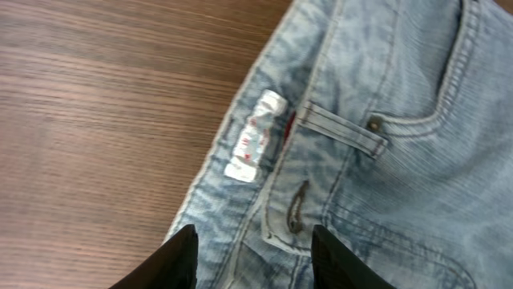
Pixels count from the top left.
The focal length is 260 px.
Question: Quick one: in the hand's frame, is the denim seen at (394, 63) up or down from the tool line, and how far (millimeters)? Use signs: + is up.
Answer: 46

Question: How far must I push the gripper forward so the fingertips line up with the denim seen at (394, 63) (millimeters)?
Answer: 103

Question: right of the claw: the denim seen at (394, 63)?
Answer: Yes

